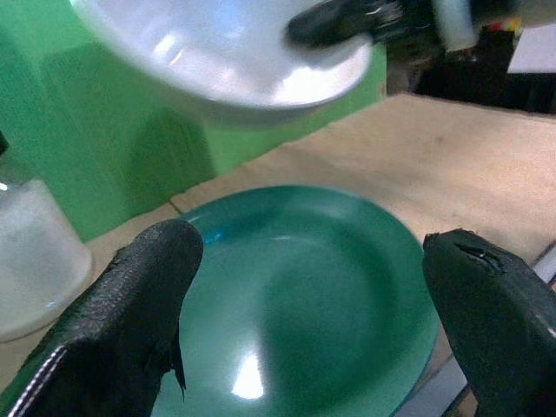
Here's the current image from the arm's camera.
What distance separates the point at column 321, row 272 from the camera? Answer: 0.272 metres
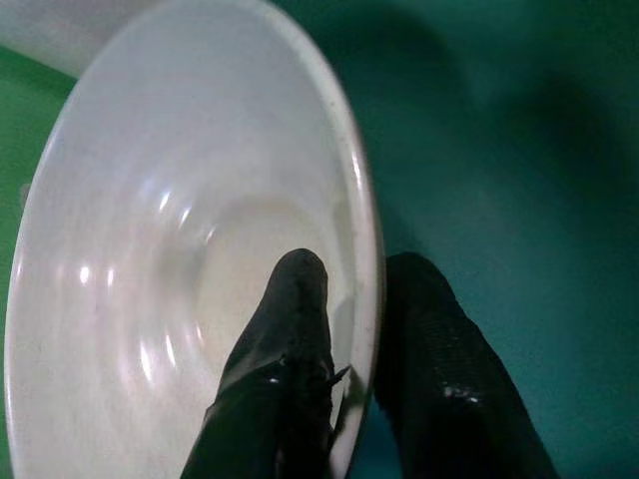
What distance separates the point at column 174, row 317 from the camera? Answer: 0.169 metres
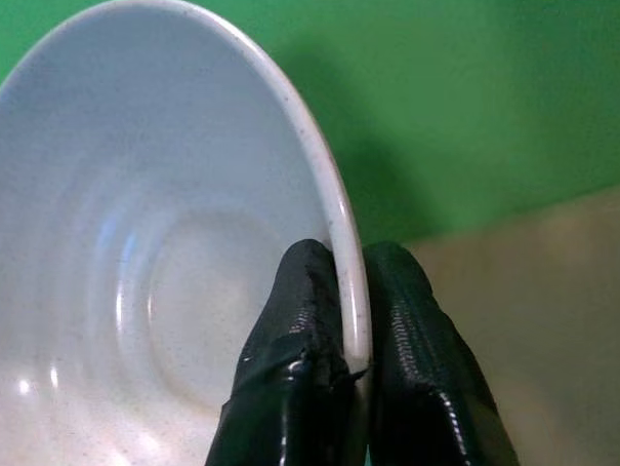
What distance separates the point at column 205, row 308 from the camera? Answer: 0.141 metres
